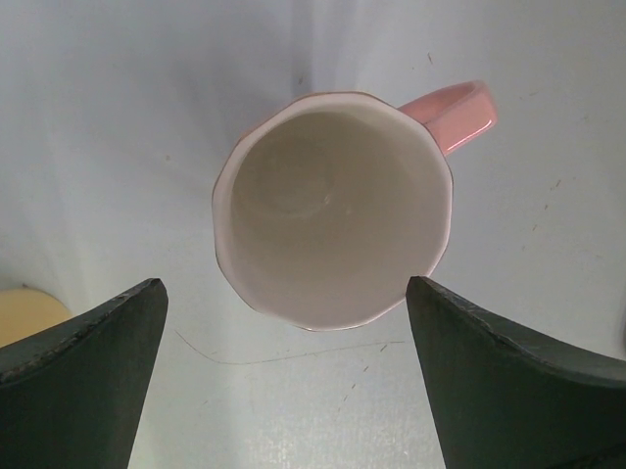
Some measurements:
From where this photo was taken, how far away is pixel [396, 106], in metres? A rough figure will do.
0.25 m
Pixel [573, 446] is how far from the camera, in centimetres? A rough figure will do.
7 cm
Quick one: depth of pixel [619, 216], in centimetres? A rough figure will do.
30 cm
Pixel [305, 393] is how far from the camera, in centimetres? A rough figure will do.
29 cm
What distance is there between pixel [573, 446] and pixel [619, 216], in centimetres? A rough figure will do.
29 cm
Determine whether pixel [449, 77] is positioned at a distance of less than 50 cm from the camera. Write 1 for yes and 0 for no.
1
